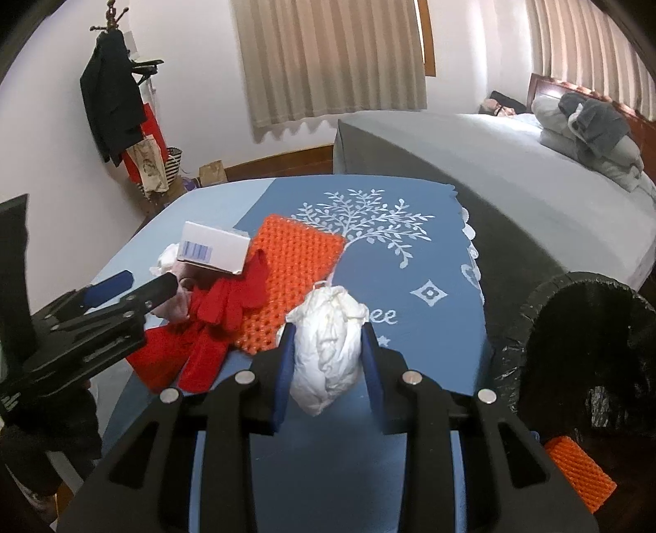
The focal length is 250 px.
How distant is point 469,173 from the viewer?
1.865 feet

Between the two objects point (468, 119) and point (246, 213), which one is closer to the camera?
point (246, 213)

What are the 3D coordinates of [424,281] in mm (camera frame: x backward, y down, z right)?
(-228, 14, 91)

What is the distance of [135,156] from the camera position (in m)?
0.959

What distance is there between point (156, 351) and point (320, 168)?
2.085 m

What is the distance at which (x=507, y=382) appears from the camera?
120 millimetres

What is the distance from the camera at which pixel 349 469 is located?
0.382ft

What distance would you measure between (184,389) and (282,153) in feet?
6.963

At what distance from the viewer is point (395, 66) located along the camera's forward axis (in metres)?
1.577

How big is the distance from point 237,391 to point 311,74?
83.40 inches

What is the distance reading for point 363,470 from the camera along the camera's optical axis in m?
0.114

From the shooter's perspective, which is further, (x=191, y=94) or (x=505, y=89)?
(x=505, y=89)

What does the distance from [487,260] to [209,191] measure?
2.166ft

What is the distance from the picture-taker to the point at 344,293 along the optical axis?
124 mm

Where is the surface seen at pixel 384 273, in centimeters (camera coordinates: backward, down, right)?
(-24.4, 0.7, 5.5)

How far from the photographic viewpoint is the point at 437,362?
0.165 meters

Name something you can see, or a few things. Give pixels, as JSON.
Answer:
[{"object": "coat rack", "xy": [111, 15]}]

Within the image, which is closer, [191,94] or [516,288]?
[516,288]
